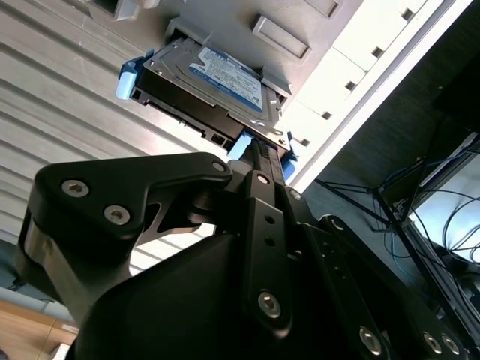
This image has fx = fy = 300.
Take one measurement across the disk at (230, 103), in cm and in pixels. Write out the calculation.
Real size ≈ 9.7 cm
Edges: (149, 59), (286, 134)
Apparent size = √((286 - 149)² + (134 - 59)²) = 156 px
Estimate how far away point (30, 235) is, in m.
0.076
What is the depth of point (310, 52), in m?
0.282
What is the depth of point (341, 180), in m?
1.309
